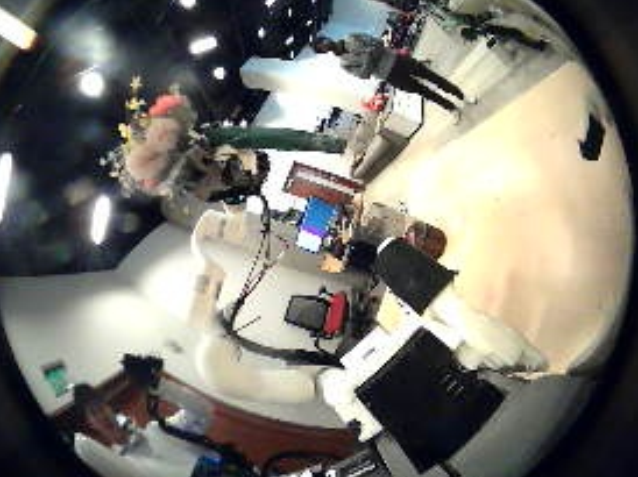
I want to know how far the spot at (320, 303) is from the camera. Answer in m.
approximately 2.323 m
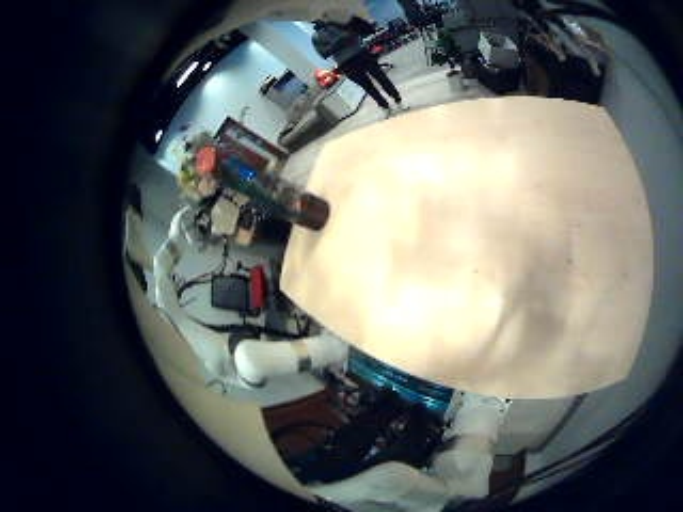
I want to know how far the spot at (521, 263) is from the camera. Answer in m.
approximately 0.250 m
